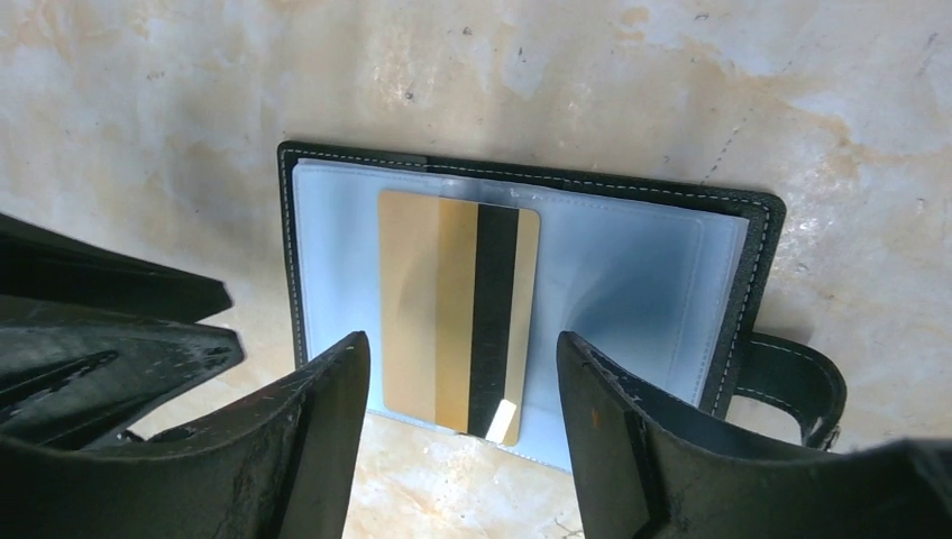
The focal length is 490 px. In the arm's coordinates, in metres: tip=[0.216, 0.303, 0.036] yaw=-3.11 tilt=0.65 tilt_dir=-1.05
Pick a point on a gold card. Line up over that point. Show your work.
Gold card: pixel (457, 244)
Going straight down, the gripper lands at: (481, 319)
Gap right in the picture ≈ -0.008 m
Gap up in the picture ≈ 0.025 m
Picture right, in the arm's axes = (cos(yaw), sin(yaw)) = (cos(-3.11), sin(-3.11)) = (-1.000, -0.032)
Picture up, in the arm's axes = (-sin(yaw), cos(yaw)) = (0.032, -1.000)
Move = gap right * picture right + gap up * picture up = -0.008 * (-1.000, -0.032) + 0.025 * (0.032, -1.000) = (0.009, -0.025) m
New position = tip + move = (0.216, 0.303) + (0.009, -0.025) = (0.225, 0.278) m
Distance to move = sqrt(0.009^2 + (-0.025)^2) = 0.027 m
Already lined up (within 0.02 m)? 0.027 >= 0.02, so no
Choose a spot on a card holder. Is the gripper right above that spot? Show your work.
Card holder: pixel (656, 247)
Going straight down, the gripper lands at: (481, 319)
Gap right in the picture ≈ 0.053 m
Gap up in the picture ≈ 0.029 m
Picture right, in the arm's axes = (cos(yaw), sin(yaw)) = (cos(-3.11), sin(-3.11)) = (-1.000, -0.032)
Picture up, in the arm's axes = (-sin(yaw), cos(yaw)) = (0.032, -1.000)
Move = gap right * picture right + gap up * picture up = 0.053 * (-1.000, -0.032) + 0.029 * (0.032, -1.000) = (-0.052, -0.031) m
New position = tip + move = (0.216, 0.303) + (-0.052, -0.031) = (0.164, 0.272) m
Distance to move = sqrt((-0.052)^2 + (-0.031)^2) = 0.061 m
Lined up (within 0.02 m)? 0.061 >= 0.02, so no
